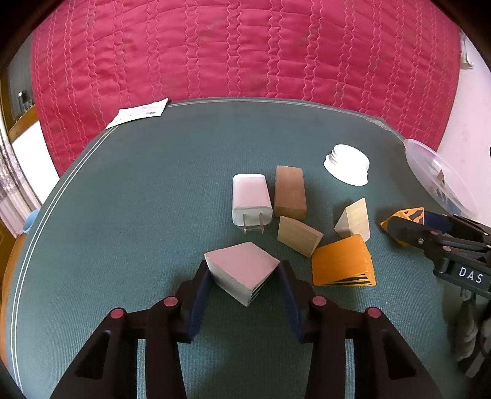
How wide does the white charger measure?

3 cm

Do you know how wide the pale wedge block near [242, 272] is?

3 cm

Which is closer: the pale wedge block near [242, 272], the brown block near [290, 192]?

the pale wedge block

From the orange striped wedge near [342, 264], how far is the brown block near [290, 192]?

8 cm

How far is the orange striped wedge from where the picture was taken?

11 cm

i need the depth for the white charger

14 cm

